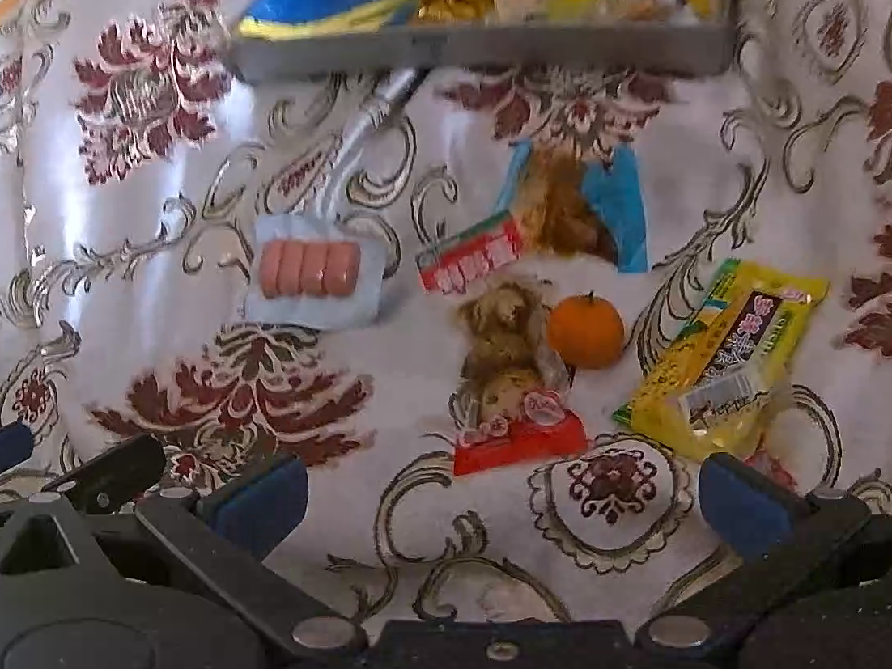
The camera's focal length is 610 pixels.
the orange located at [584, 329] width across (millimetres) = 36
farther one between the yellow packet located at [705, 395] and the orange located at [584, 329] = orange
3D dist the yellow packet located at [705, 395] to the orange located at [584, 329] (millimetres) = 67
